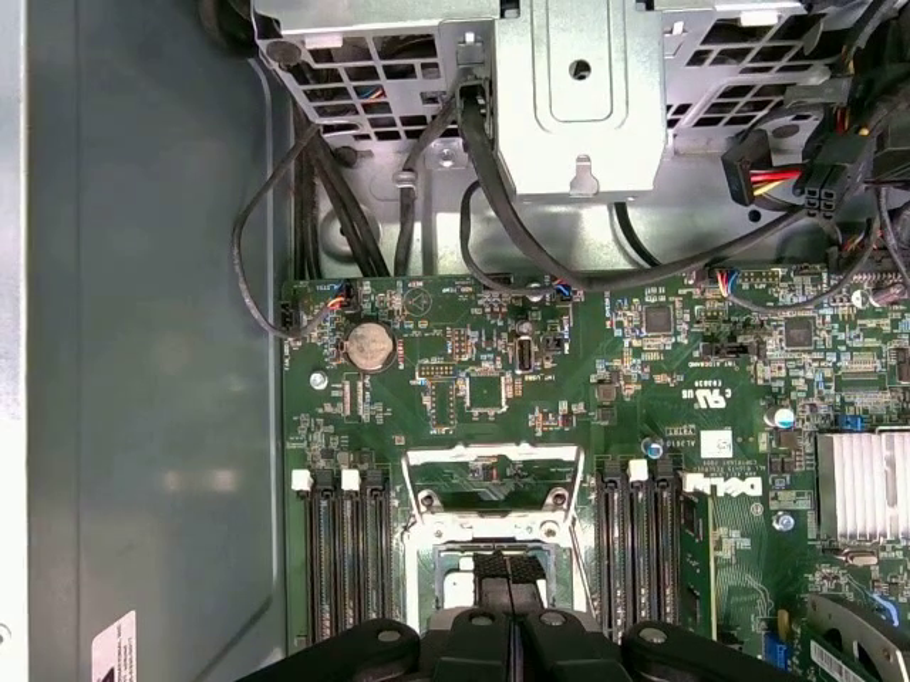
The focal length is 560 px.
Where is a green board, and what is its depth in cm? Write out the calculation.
Location: (668, 372)
Edges: (286, 463), (815, 463)
Span in the image = 815 - 286 = 529 px
Real span ≈ 22.4 cm
Depth = focal length * real span / span in the image = 560 * 22.4 / 529 = 23.7 cm
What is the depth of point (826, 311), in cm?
23.4
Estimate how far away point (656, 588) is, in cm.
23.2
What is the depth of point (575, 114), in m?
0.160
